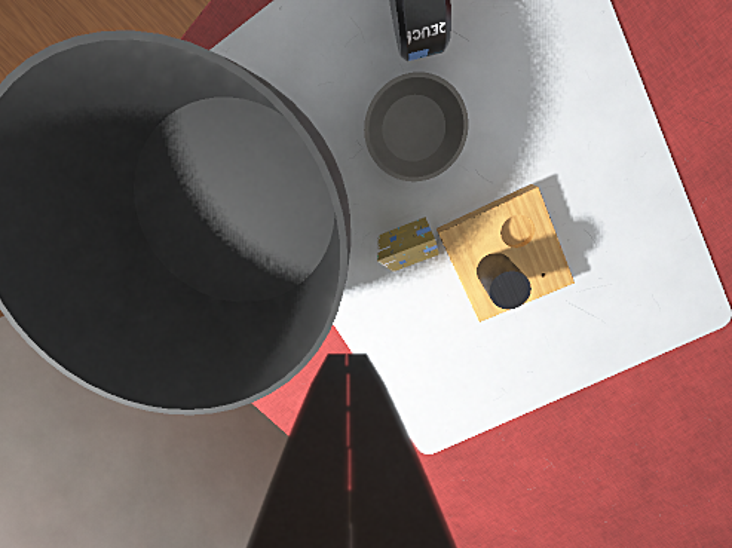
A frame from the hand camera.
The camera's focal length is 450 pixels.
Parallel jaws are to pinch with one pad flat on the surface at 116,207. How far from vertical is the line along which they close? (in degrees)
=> 76
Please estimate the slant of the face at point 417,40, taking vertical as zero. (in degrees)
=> 34
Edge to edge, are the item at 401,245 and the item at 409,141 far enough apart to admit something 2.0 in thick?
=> no
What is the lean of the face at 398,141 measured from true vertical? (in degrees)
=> 90
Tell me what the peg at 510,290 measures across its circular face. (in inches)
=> 1.3
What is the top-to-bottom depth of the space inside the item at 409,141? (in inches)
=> 1.0
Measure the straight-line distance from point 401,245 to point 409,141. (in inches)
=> 3.9
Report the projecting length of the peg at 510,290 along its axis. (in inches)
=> 2.1
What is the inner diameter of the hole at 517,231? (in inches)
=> 1.2
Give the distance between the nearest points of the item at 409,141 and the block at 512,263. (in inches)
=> 1.9
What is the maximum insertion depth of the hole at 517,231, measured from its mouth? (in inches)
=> 0.4
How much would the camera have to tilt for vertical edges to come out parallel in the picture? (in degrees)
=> 72
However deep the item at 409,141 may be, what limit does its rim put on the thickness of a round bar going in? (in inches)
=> 3.0
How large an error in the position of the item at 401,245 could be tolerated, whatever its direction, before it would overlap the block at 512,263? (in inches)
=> 0.2
